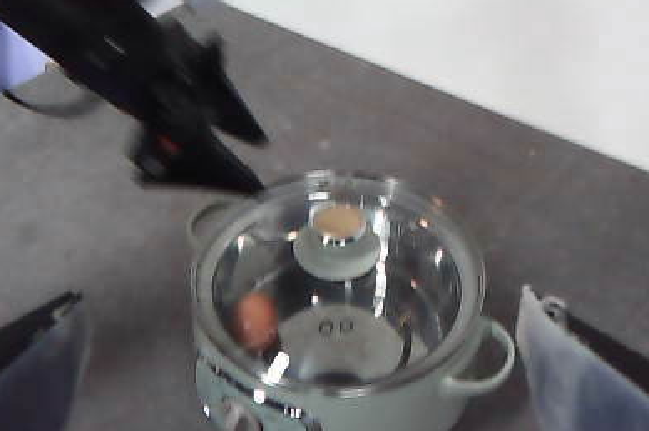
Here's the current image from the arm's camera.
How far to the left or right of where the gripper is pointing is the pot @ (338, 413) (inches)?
0.6 in to the right.
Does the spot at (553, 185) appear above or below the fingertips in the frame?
Above.
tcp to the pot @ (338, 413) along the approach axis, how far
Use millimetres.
Around 321 mm.
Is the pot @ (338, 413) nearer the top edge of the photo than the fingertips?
No.
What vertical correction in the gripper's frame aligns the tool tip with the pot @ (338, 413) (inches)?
11.3 in down.
